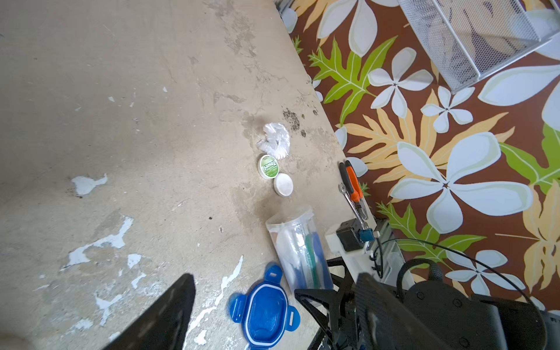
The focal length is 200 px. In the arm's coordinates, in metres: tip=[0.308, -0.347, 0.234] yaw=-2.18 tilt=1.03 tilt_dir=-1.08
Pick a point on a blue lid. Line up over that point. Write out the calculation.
Blue lid: pixel (261, 310)
Spot straight below the gripper: (176, 270)
Offset right in the picture ≈ 0.134 m
Offset up in the picture ≈ -0.056 m
Picture right, in the arm's axes = (cos(yaw), sin(yaw)) = (cos(-2.18), sin(-2.18)) = (-0.572, -0.820)
Picture up, in the arm's axes = (-sin(yaw), cos(yaw)) = (0.820, -0.572)
Move = offset right × picture right + offset up × picture up = 0.134 × (-0.572, -0.820) + (-0.056) × (0.820, -0.572) = (-0.123, -0.078) m
Goal = tip + move = (0.308, -0.347) + (-0.123, -0.078) = (0.185, -0.425) m
Distance to move = √((-0.123)² + (-0.078)²) = 0.146 m
Lined up before moving (within 0.02 m)? 0.146 ≥ 0.02, so no
